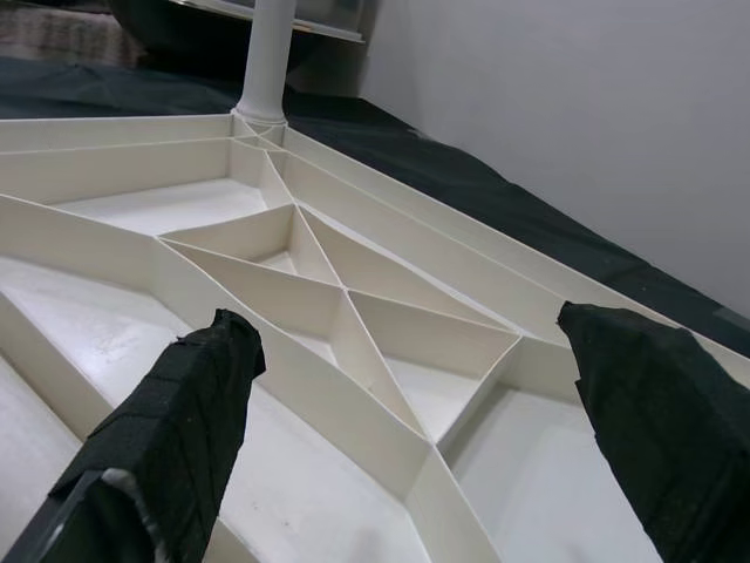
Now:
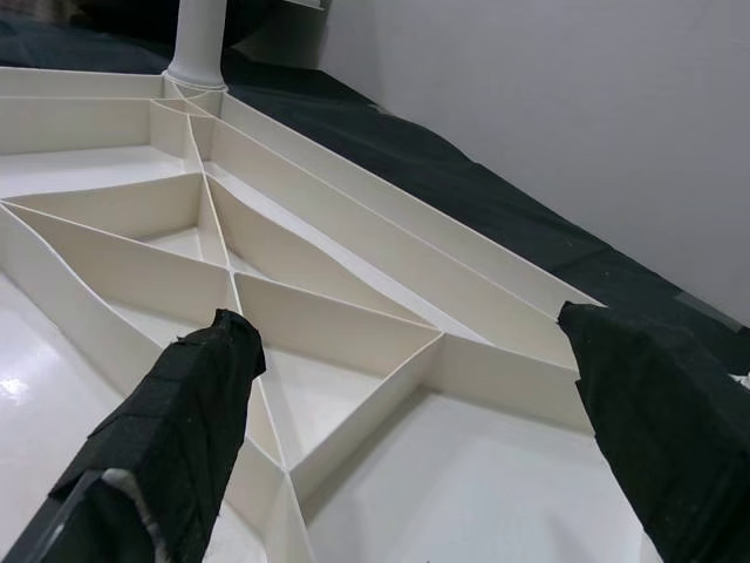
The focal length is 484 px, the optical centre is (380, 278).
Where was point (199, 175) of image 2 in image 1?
[292, 206]
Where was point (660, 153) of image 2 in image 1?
[694, 173]
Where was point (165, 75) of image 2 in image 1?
[234, 113]
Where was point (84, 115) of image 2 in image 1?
[183, 154]
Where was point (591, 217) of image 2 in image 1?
[627, 235]
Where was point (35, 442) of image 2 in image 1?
hidden
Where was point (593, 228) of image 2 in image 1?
[629, 245]
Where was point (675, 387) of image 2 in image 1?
on the gripper
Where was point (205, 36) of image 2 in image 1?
[275, 79]
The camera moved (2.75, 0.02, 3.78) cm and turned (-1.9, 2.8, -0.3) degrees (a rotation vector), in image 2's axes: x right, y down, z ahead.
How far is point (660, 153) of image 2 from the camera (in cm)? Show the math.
Same point in image 1: (694, 173)
Lens distortion: small
Without the rotation = (694, 173) rotated by (1.9, -2.8, 0.3) degrees = (664, 161)
Shift in y = 161 - 153 = 8 px, too small to triangulate
Estimated depth ≈ 55.3 cm
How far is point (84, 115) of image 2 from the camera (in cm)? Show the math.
Same point in image 1: (183, 154)
Lens distortion: small
Without the rotation = (183, 154) rotated by (1.9, -2.8, 0.3) degrees = (154, 133)
Shift in x = 154 - 84 = 70 px
Pixels from centre = 154 - 380 = -226 px
Depth = (focal length × move right - pixels from centre × move ahead) / shift = (484 × 2.75 - (-226) × 3.78) / 70 = (1331 - (-854.28)) / 70 = 2185.28 / 70 = 31.2 cm
